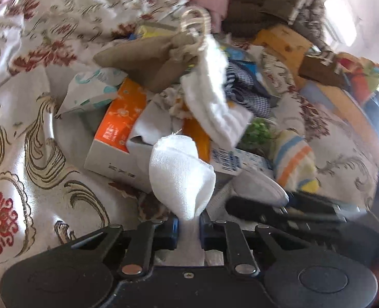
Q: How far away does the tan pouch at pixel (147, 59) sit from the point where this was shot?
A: 8.0 inches
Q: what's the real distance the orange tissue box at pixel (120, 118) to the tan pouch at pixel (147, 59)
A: 3.2 inches
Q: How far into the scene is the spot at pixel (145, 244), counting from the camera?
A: 2.8 inches
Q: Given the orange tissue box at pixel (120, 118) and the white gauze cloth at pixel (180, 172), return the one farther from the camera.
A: the orange tissue box
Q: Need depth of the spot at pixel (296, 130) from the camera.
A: 14.1 inches
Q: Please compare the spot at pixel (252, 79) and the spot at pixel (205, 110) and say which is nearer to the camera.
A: the spot at pixel (205, 110)
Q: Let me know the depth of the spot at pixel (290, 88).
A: 17.3 inches
